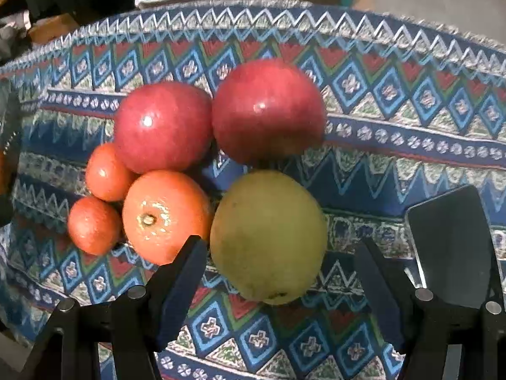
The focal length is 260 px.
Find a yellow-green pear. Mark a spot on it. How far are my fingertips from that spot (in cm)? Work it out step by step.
Where the fingertips would meet: pixel (281, 247), depth ≈ 12.9 cm
Yellow-green pear: pixel (269, 236), depth ≈ 12.6 cm
Ahead = object depth − fingertip depth = 12.6 − 12.9 = -0.3 cm
Right of the fingertips ≈ -0.6 cm
Down from the fingertips ≈ -0.7 cm
Distance = √(ahead² + right² + down²) = √((-0.3)² + (-0.6)² + (-0.7)²) = 1.0 cm
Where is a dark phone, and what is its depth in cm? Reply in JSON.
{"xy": [453, 245], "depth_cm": 15.9}
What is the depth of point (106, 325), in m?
0.059
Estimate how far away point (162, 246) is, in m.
0.140
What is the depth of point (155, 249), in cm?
14.1
